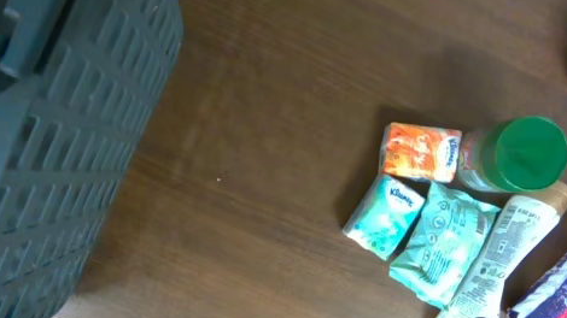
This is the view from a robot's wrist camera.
- What would the orange packet at pixel (418, 154) measure tip to tip?
- 7.5 centimeters.
- Jaw opening for the small green packet at pixel (432, 265)?
- That'd be about 6.3 centimeters.
- I'm curious how long the small green packet at pixel (432, 265) is.
- close to 11.5 centimeters
- Tell me the width of the orange packet at pixel (418, 154) in the real world.
- That'd be about 5.3 centimeters.
- distance from the orange packet at pixel (418, 154) to the small green packet at pixel (432, 265)?
- roughly 11.1 centimeters
